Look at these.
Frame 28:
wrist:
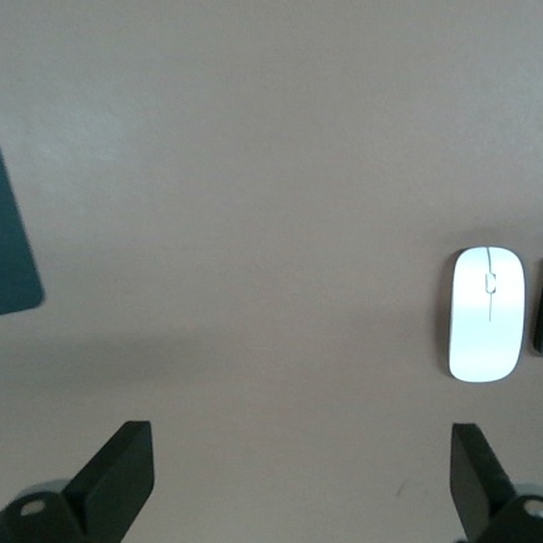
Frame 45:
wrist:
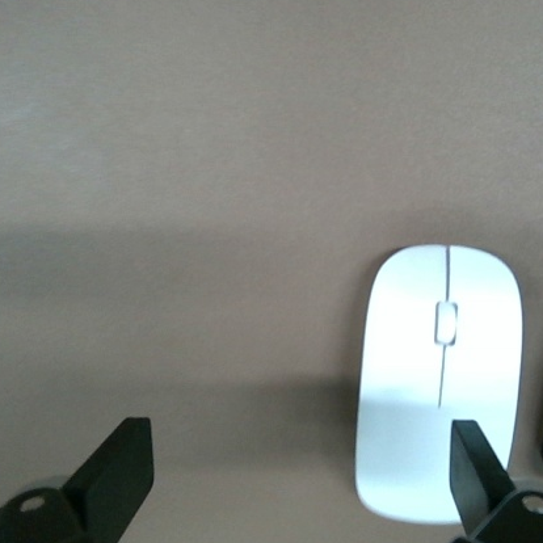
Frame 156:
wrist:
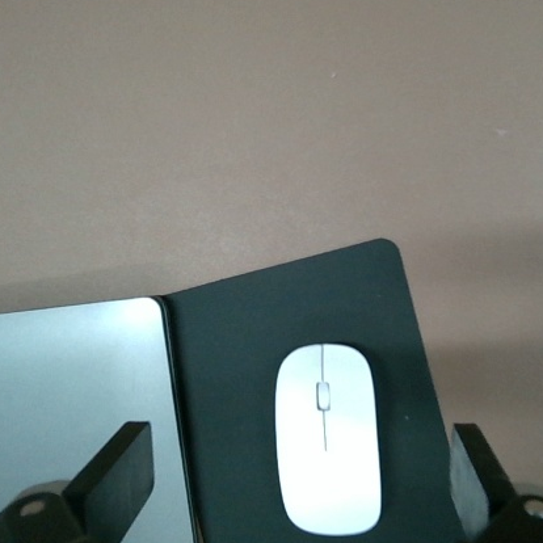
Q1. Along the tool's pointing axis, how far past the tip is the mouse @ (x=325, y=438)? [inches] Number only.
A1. 4.6

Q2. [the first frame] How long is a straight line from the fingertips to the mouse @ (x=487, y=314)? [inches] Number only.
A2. 10.7

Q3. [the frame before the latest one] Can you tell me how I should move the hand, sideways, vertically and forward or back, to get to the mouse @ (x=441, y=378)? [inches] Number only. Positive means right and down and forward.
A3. (1.9, -0.7, 0.7)

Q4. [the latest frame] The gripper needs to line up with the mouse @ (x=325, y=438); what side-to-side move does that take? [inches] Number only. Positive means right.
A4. 0.2

